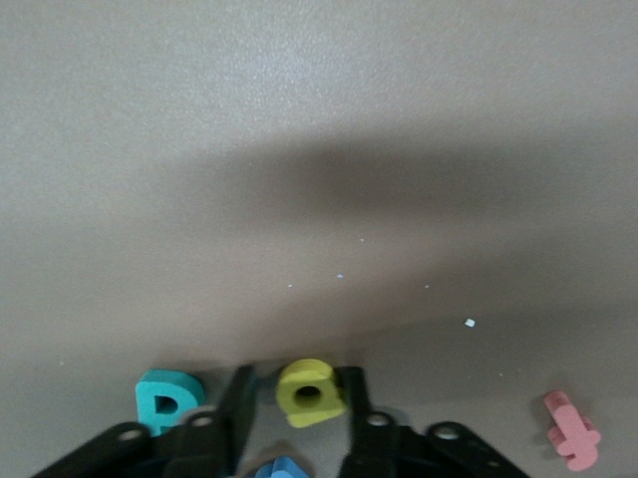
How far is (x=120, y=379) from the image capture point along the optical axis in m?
0.16

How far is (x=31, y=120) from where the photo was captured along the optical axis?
0.437 ft

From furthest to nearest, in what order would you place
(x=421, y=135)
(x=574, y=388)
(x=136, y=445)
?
(x=574, y=388), (x=421, y=135), (x=136, y=445)

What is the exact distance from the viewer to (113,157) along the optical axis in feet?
0.45

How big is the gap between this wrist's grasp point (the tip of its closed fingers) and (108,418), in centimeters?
8.6

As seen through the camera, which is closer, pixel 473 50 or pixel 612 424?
pixel 473 50

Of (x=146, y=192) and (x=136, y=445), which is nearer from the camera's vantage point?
(x=136, y=445)

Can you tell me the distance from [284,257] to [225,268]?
2.3 cm

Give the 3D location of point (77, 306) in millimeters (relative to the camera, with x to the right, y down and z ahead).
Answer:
(-98, 25, 153)

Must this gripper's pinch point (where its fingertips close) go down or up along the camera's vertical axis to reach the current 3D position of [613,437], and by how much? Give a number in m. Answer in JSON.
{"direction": "down", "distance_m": 0.019}

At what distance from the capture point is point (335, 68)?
0.407 feet

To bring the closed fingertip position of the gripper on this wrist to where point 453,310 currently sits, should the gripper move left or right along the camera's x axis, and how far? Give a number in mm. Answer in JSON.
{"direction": "right", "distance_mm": 60}

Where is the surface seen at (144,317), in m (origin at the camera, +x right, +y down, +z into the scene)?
(-0.071, 0.030, 0.154)

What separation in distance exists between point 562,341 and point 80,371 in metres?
0.20

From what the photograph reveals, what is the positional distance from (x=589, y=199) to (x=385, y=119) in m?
0.08

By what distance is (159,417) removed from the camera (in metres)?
0.16

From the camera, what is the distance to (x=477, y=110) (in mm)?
126

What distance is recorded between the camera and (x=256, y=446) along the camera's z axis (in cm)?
17.0

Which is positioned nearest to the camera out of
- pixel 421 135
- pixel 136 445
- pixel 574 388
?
pixel 136 445

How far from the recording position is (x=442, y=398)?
0.520 ft

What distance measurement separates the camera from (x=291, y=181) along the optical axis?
135mm

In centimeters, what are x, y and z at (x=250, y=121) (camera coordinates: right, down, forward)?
(-2.4, -4.1, 13.0)

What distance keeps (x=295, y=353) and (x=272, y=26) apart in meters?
0.12

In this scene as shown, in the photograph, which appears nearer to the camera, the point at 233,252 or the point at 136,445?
the point at 136,445

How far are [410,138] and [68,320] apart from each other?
15.0 centimetres

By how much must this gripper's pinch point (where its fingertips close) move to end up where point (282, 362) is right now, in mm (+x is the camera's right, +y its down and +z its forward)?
(-6, -14, -7)

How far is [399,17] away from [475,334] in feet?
0.38
